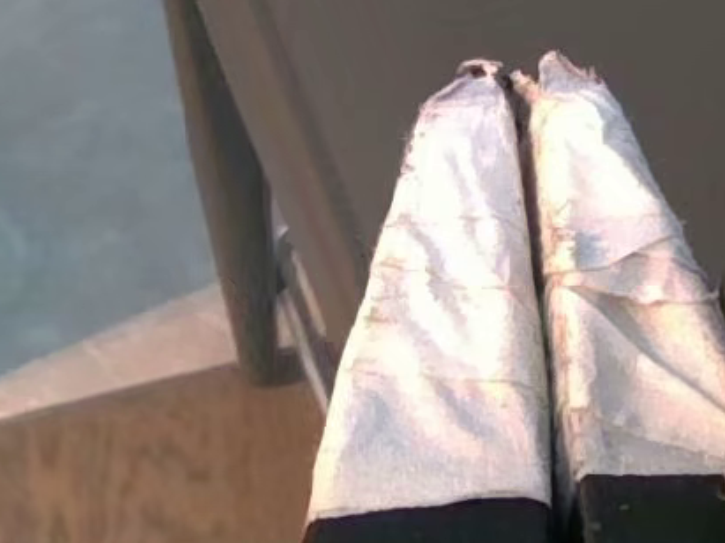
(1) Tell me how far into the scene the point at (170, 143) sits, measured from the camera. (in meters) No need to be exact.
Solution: around 1.03 meters
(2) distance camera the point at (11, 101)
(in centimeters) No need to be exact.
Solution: around 107 centimeters
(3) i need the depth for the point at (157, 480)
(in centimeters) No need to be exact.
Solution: around 86 centimeters
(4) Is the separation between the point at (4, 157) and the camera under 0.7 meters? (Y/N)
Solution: N
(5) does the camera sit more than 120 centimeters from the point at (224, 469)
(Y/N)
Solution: N
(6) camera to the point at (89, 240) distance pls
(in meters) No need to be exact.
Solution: around 0.98 meters
